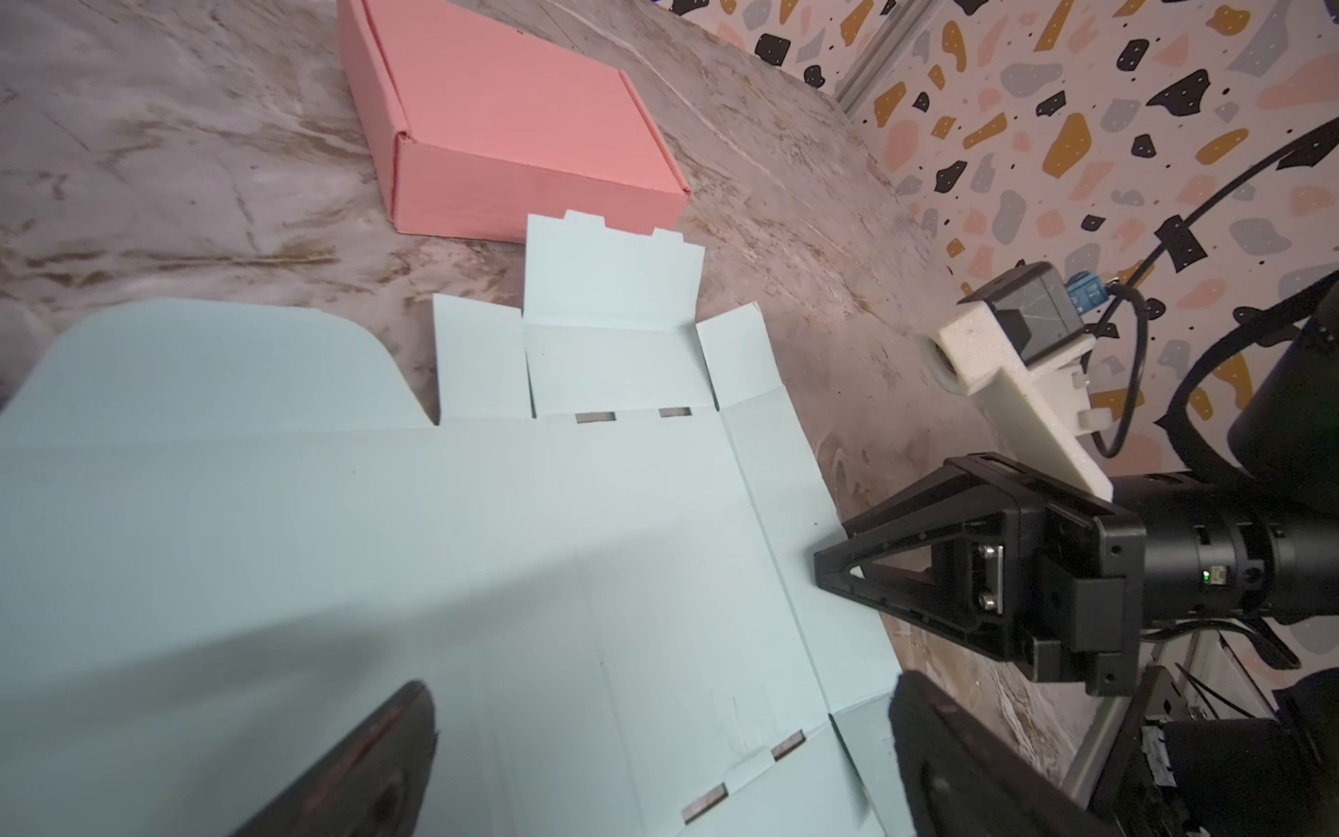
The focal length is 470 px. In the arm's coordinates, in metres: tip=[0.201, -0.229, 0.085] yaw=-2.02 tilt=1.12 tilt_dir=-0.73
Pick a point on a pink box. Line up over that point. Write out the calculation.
Pink box: at (509, 129)
Going straight down, the gripper lands at: (536, 737)
Offset right in the image ≈ -0.057 m
Offset up in the image ≈ 0.218 m
Image right, in the arm's axes = (cos(yaw), sin(yaw)) = (cos(-2.02), sin(-2.02)) = (-0.434, -0.901)
Image up, in the arm's axes = (-sin(yaw), cos(yaw)) = (0.901, -0.434)
Move = offset right × image right + offset up × image up = -0.057 × (-0.434, -0.901) + 0.218 × (0.901, -0.434) = (0.221, -0.043) m
Target = tip + move = (0.201, -0.229) + (0.221, -0.043) = (0.422, -0.272) m
Distance to move = √(0.221² + (-0.043)²) = 0.225 m
Lined up to begin with (within 0.02 m)? 0.225 ≥ 0.02, so no
